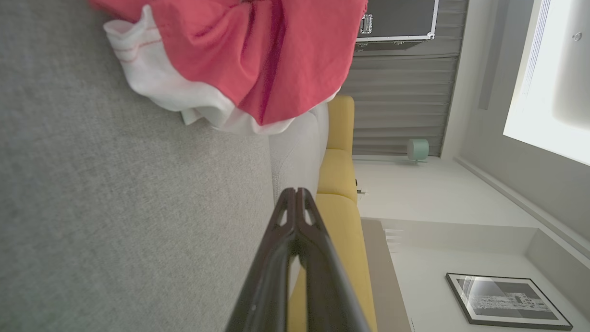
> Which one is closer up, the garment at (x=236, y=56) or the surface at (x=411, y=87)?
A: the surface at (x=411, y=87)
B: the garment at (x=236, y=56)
B
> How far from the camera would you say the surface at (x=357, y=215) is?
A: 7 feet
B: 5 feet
B
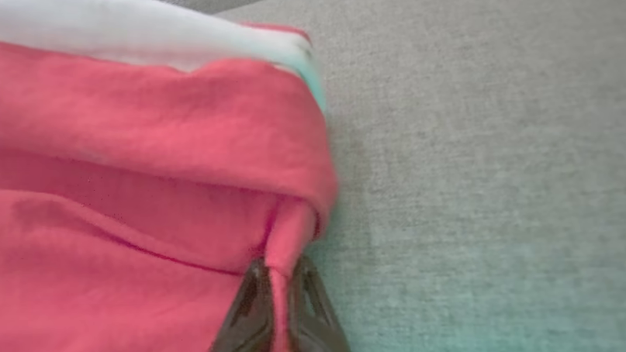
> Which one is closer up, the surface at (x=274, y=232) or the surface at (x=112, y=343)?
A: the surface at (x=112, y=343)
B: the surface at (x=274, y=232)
A
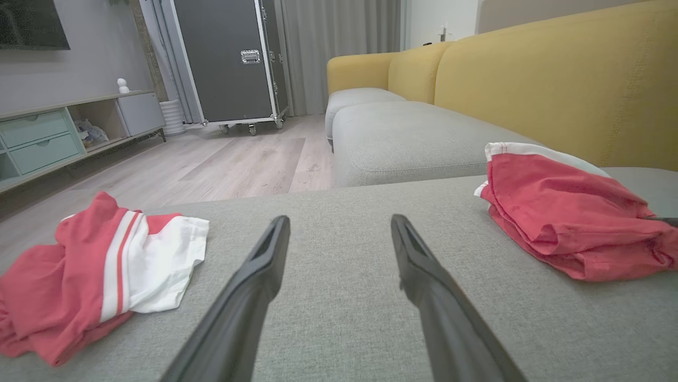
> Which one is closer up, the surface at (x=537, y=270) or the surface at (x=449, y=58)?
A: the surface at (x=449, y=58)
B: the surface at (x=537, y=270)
B
